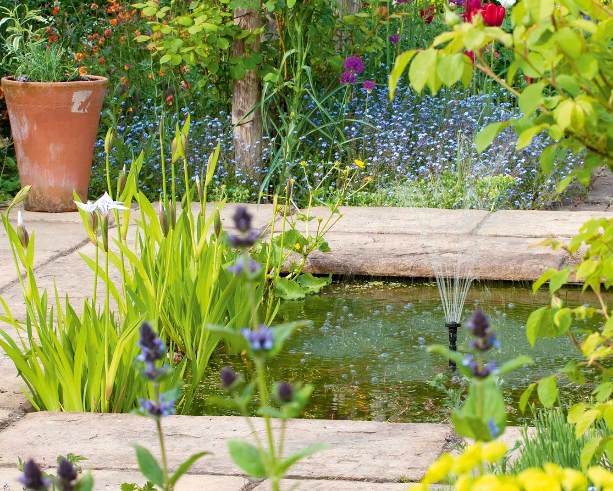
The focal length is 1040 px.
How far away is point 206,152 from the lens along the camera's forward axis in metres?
5.82

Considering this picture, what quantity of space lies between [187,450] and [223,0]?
3.29 m

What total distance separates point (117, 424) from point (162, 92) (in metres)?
3.87

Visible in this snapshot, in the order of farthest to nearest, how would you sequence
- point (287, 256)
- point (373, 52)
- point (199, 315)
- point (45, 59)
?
point (373, 52) → point (45, 59) → point (287, 256) → point (199, 315)

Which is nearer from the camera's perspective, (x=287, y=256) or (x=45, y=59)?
(x=287, y=256)

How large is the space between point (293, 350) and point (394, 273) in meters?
0.94

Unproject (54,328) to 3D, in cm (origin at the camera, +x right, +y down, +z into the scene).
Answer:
(-88, 29, 355)

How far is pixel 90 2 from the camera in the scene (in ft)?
25.9

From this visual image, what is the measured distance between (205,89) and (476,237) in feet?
7.24

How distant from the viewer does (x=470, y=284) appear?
424 cm

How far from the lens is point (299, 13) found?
543 centimetres

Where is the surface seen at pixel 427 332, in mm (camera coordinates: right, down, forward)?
(434, 313, 3738)

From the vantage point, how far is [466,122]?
605 centimetres

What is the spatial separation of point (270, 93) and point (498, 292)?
1912 millimetres

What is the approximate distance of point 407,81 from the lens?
6.99 metres

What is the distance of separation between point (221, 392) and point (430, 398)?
2.07ft

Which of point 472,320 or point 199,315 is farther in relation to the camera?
point 199,315

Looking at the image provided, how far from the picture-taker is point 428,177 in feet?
18.5

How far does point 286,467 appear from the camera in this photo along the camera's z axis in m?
1.09

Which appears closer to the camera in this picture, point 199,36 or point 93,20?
point 199,36

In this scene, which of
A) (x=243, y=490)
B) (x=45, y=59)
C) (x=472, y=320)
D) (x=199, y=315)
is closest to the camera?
(x=472, y=320)

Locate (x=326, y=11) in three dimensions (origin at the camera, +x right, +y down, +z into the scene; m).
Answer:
(0.11, -1.27, 5.63)

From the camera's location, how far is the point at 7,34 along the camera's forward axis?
6.65 metres
